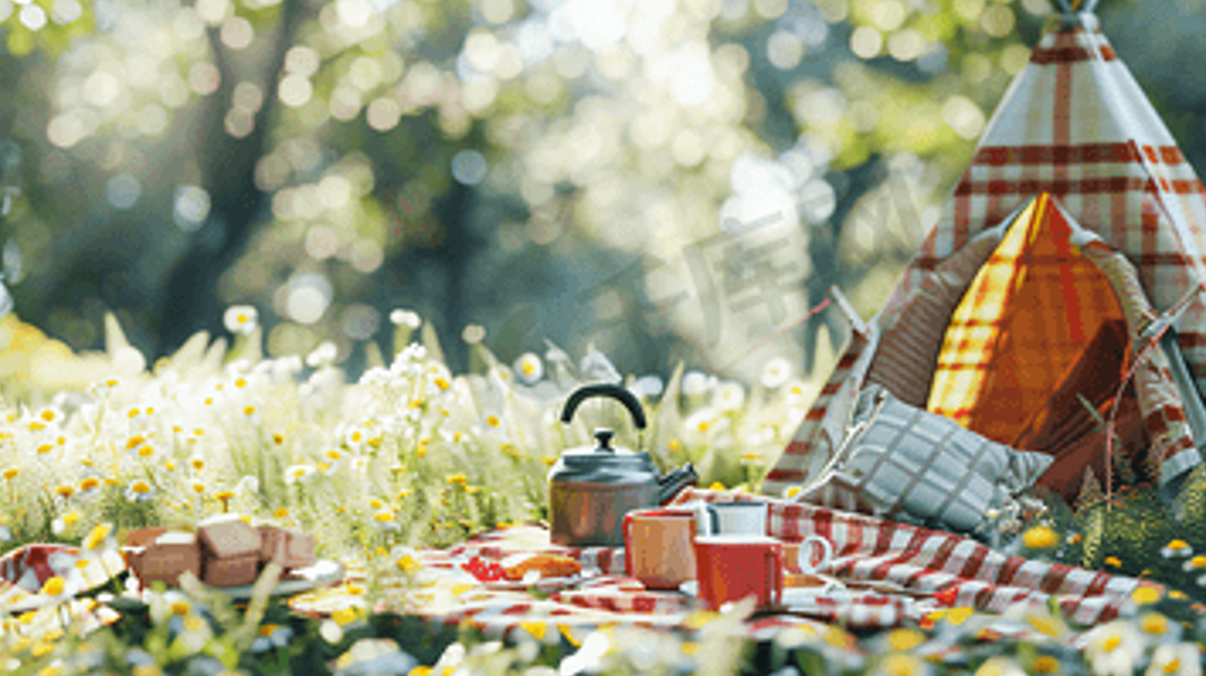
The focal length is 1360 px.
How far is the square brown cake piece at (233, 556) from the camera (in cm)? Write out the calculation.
Edges: (228, 516), (228, 588)
Actual size ≈ 15.8 cm
Apparent size = 588 - 516 = 72 px
Distance from the camera = focal length * actual size / apparent size = 1360 * 15.8 / 72 = 298.4 cm
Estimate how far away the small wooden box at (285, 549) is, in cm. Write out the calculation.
Edges: (259, 552), (315, 551)
Actual size ≈ 12.6 cm
Apparent size = sqrt((315 - 259)^2 + (552 - 551)^2) = 56 px
Distance from the camera = focal length * actual size / apparent size = 1360 * 12.6 / 56 = 306.0 cm
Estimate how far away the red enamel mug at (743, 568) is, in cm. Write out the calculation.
Edges: (695, 575), (783, 575)
Actual size ≈ 18.8 cm
Apparent size = 783 - 695 = 88 px
Distance from the camera = focal length * actual size / apparent size = 1360 * 18.8 / 88 = 290.5 cm
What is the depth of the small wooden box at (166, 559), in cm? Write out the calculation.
Edges: (130, 559), (201, 559)
Actual size ≈ 15.6 cm
Apparent size = 201 - 130 = 71 px
Distance from the camera = focal length * actual size / apparent size = 1360 * 15.6 / 71 = 298.8 cm
